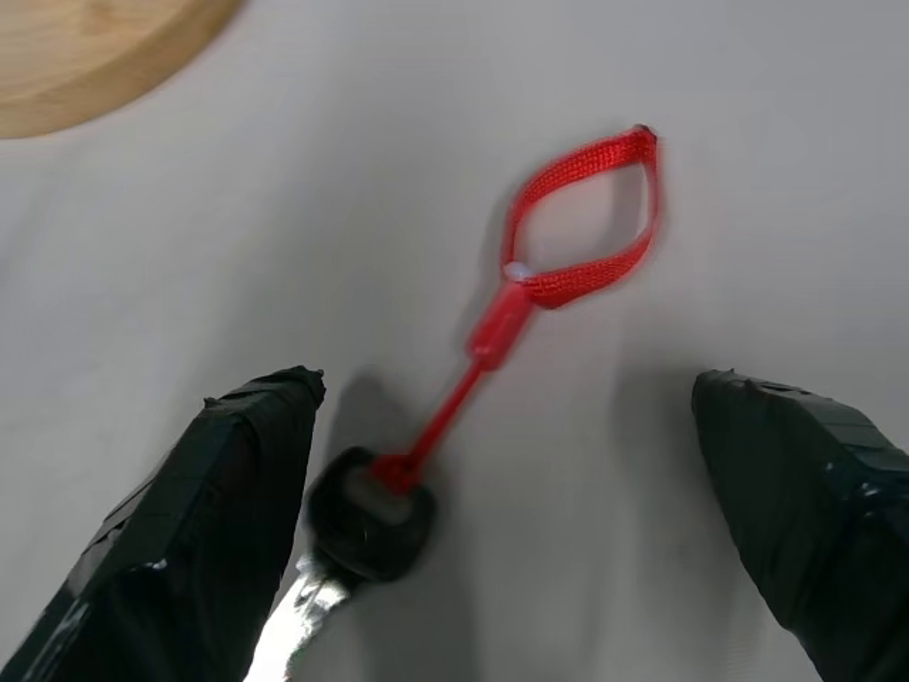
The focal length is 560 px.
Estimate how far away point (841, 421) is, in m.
0.069
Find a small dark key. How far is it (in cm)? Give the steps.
Location: (371, 529)
Endpoints: (316, 483), (419, 552)
Span in pixels = sqrt((419 - 316)^2 + (552 - 483)^2) = 124 px
Real span ≈ 2.2 cm
Distance = focal length * real span / span in pixels = 560 * 2.2 / 124 = 9.9 cm
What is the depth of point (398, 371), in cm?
11.5
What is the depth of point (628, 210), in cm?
12.1
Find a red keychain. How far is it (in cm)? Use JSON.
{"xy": [526, 291], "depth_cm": 11.2}
